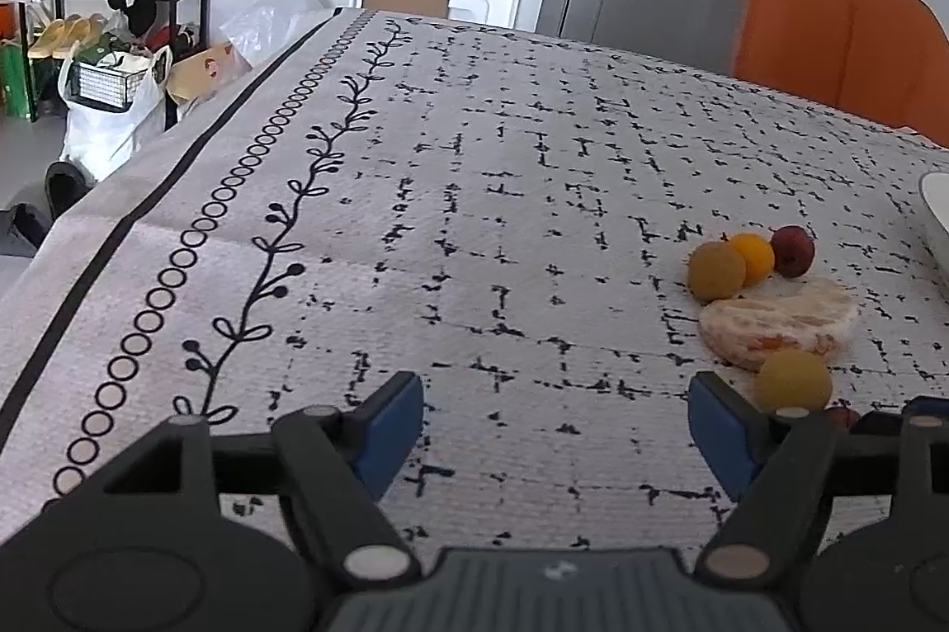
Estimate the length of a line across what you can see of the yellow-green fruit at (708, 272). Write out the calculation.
True size ≈ 2.6 cm
Endpoints: (687, 278), (746, 264)
Size in the image = √((746 - 687)² + (278 - 264)²) = 61 px
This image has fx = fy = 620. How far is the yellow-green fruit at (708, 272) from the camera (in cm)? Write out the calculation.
Depth = focal length × true size / size in the image = 620 × 2.6 / 61 = 26.4 cm
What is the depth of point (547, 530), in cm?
14.8
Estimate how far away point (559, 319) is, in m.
0.22
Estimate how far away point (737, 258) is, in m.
0.25
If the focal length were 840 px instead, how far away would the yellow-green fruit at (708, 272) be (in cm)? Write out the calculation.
Depth = focal length × true size / size in the image = 840 × 2.6 / 61 = 35.8 cm
